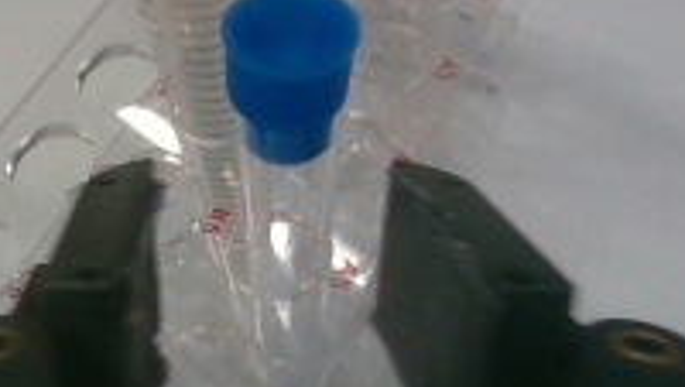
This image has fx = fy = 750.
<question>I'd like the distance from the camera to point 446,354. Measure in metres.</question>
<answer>0.083 metres</answer>
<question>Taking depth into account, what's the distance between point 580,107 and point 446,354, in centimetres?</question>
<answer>16.7 centimetres</answer>
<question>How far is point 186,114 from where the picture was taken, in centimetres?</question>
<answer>13.0 centimetres</answer>
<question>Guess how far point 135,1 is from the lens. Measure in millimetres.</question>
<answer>160 millimetres</answer>
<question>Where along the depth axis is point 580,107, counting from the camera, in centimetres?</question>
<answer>23.4 centimetres</answer>
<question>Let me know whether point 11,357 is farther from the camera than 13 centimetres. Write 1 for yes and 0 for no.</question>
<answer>0</answer>
